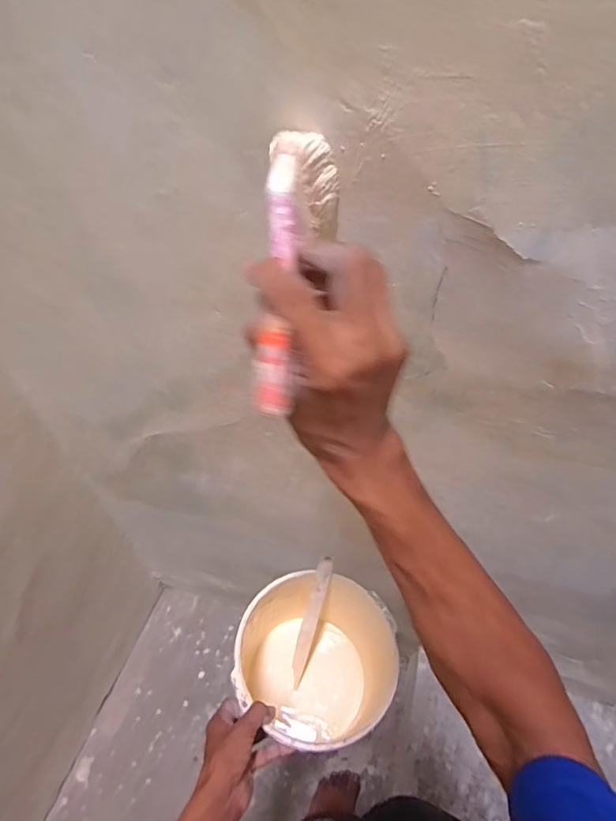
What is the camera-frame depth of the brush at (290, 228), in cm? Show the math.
Edges: (307, 131), (288, 413)
True span across the line of sight ~ 16.6 cm
Span in the image = sqrt((307 - 288)**2 + (413 - 131)**2) = 283 px
Focal length ~ 480 px
Depth = focal length * true span / span in the image = 480 * 16.6 / 283 = 28.2 cm
